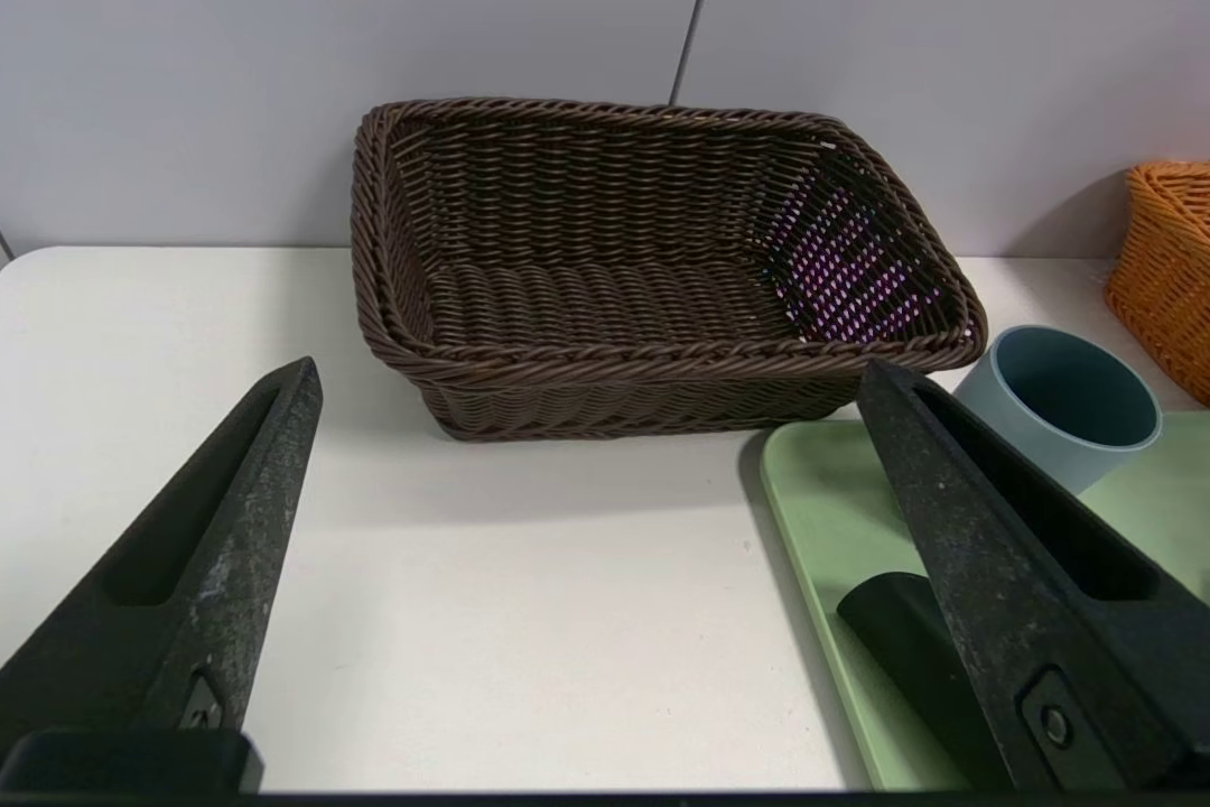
> If each half of the frame held a separate inventory, which half's inventory, right or left, would be missing the blue-grey cup?
(1) left (2) right
(1)
> When the blue-grey cup is dragged toward the photo's centre, which side of it leads, left or right?
(1) right (2) left
(2)
